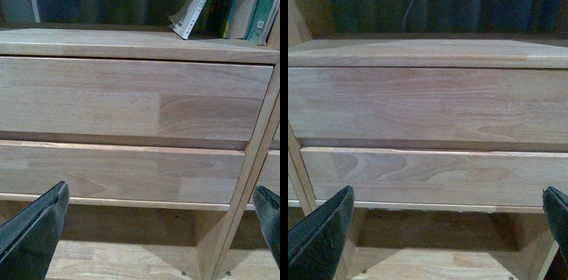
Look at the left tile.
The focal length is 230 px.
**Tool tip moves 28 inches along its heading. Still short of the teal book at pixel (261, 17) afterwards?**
Nope

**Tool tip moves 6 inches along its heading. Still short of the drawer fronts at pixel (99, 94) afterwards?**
Yep

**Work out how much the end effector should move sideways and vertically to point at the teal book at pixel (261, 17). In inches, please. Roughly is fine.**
Right by 7 inches; up by 2 inches

